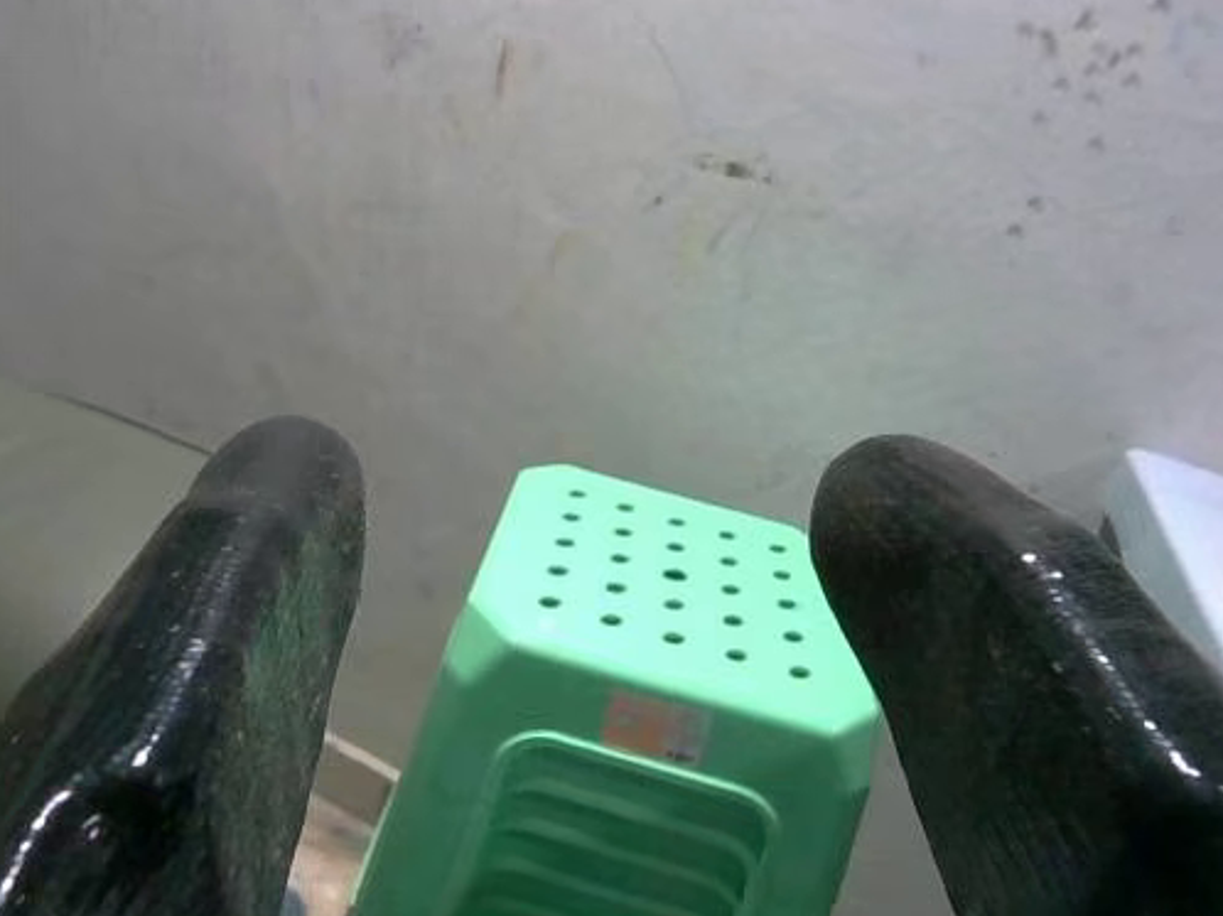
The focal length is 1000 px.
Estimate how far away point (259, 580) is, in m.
0.068
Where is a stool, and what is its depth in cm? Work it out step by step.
Location: (674, 764)
Edges: (424, 714), (854, 837)
Size in pixels = sqrt((854 - 424)^2 + (837 - 714)^2) = 447 px
Physical size ≈ 26.8 cm
Distance = focal length * physical size / size in pixels = 1000 * 26.8 / 447 = 60.0 cm
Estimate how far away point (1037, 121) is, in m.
0.749
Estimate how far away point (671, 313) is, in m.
0.877
